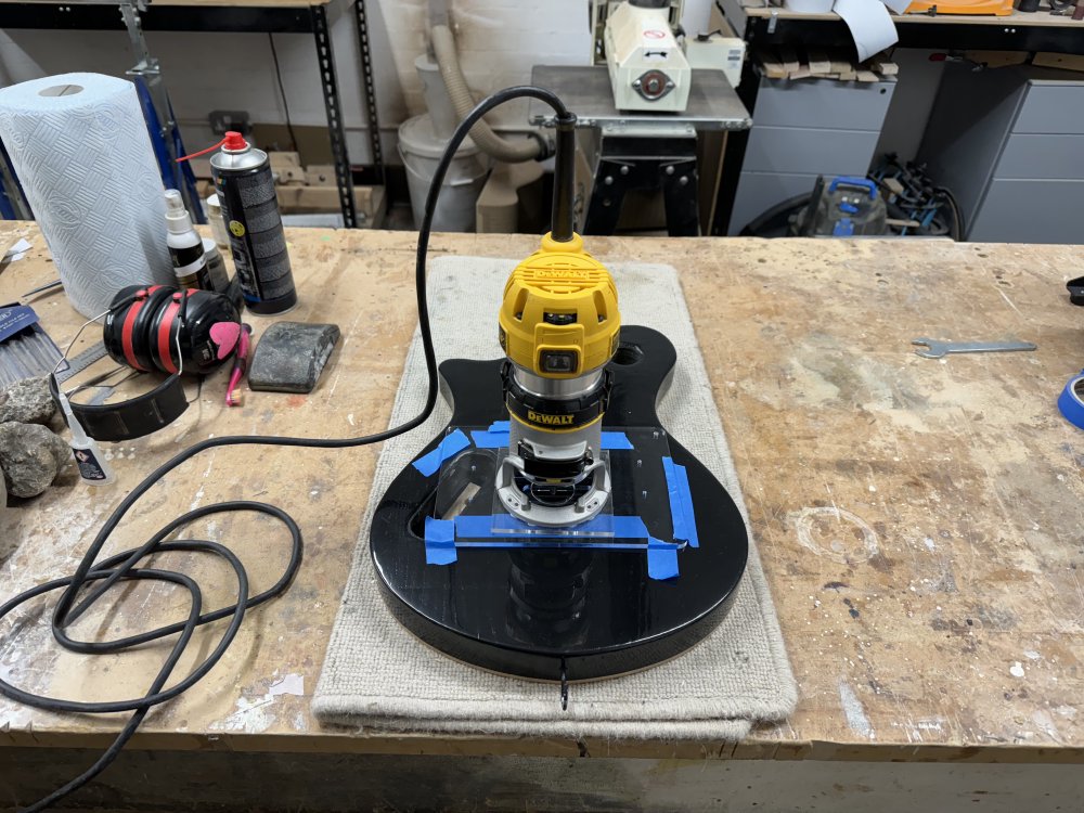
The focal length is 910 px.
| the spray can at (254, 226) longest visible dimension | 21.1 cm |
| object length the wrench at (967, 347) | 14.7 cm |
| breadth of the spray can at (254, 226) | 5.9 cm |
| the dust collection hose at (468, 104) z-depth | 208.5 cm |
| viewer distance to the wrench at (967, 347) | 107.5 cm |
